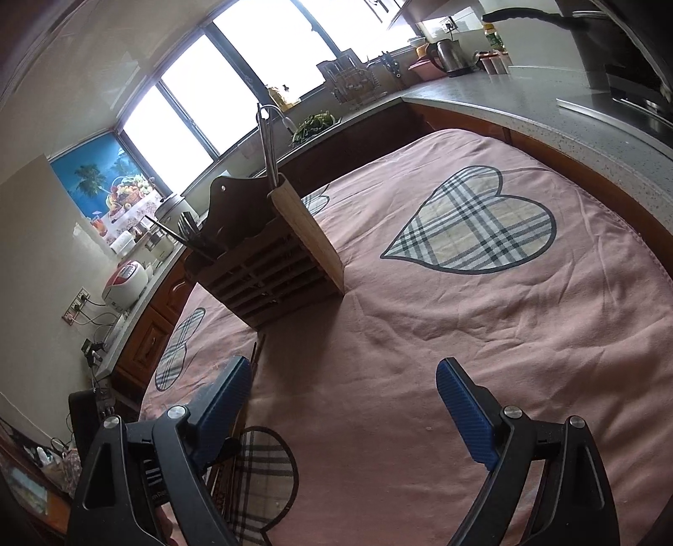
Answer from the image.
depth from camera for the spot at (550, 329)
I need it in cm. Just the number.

13.3

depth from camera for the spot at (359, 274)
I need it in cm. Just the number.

30.2

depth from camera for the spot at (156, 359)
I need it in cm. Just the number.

93.9

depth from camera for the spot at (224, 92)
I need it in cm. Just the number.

149.0

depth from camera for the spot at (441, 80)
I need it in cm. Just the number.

91.4

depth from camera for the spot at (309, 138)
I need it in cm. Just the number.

126.8

